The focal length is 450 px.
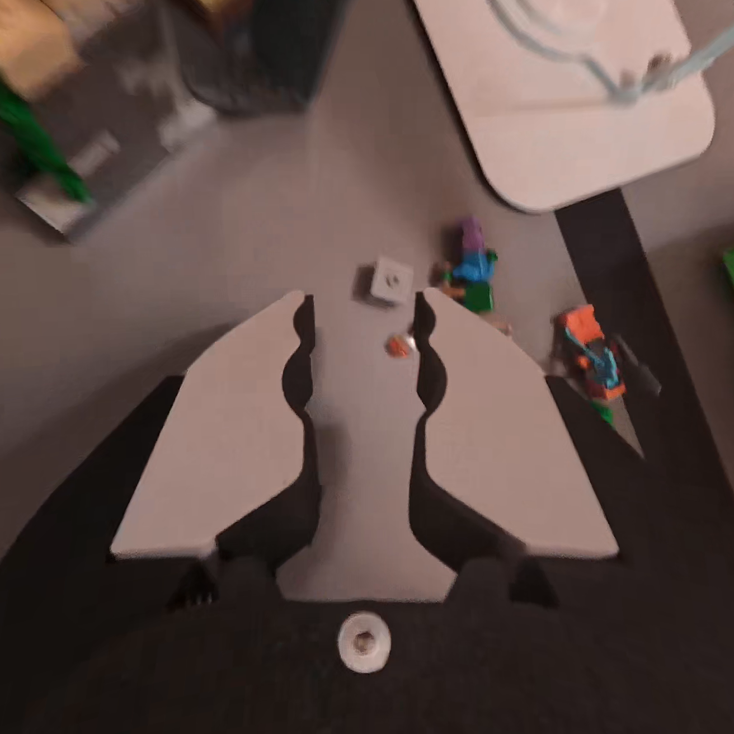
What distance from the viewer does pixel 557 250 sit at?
8.81 inches

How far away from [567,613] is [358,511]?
0.139 meters

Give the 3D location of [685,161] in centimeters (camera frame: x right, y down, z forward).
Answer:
(18.5, -12.1, 25.1)

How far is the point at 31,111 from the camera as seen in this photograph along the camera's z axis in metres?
0.100

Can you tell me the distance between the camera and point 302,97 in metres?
0.181

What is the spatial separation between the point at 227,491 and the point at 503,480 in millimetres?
44

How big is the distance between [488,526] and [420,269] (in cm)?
15.1

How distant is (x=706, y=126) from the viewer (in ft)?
0.828

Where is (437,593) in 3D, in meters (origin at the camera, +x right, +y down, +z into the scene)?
(0.030, 0.093, 0.201)

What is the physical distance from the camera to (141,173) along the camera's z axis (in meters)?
0.162

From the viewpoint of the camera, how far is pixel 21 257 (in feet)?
0.516

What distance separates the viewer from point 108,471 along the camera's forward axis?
7.5 centimetres

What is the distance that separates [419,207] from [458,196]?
0.021 meters

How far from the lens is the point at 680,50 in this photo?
247mm

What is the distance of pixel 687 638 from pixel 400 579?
0.498 feet

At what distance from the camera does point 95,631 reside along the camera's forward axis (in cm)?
5.7

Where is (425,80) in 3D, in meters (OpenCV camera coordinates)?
(0.028, -0.140, 0.205)

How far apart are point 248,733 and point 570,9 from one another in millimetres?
304
